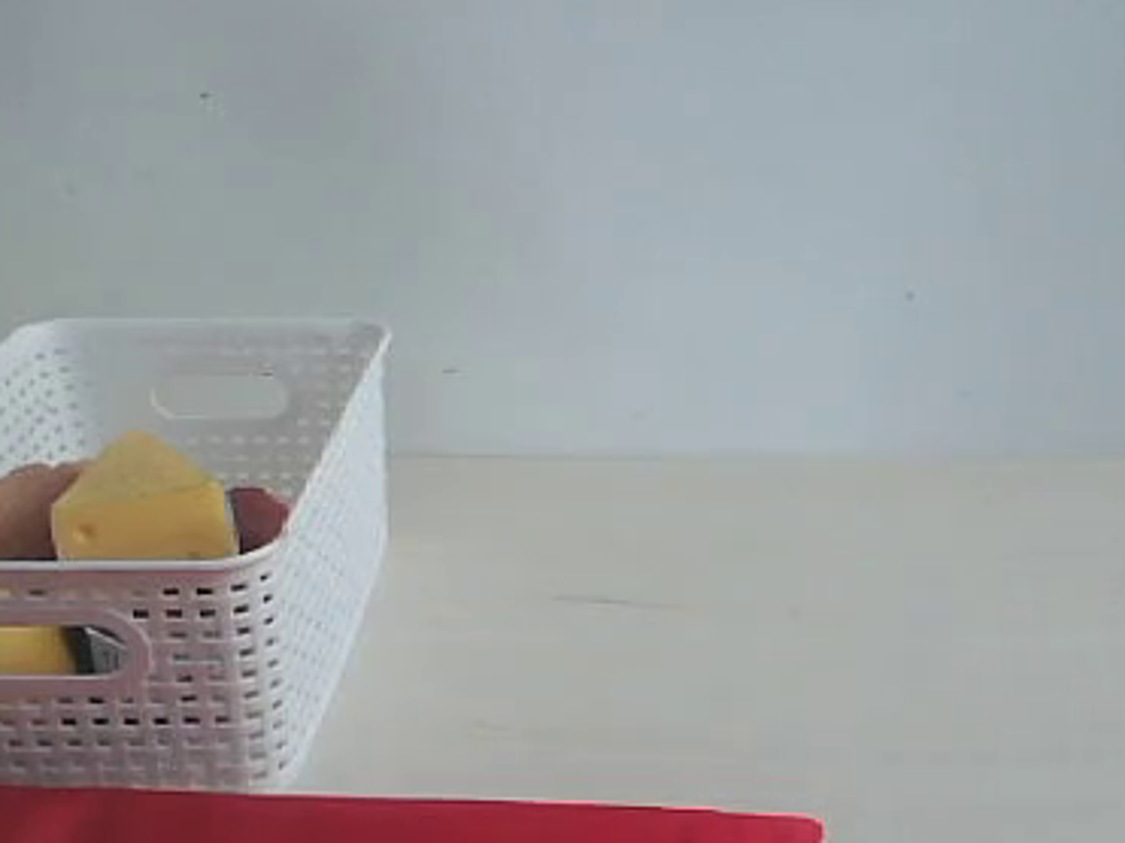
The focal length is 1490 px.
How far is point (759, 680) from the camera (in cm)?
53.3
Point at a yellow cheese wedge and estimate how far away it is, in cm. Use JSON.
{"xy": [141, 501], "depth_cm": 46.6}
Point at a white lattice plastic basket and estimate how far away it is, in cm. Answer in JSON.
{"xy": [213, 698], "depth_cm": 44.6}
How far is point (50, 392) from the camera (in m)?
0.605
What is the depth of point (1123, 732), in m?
0.506
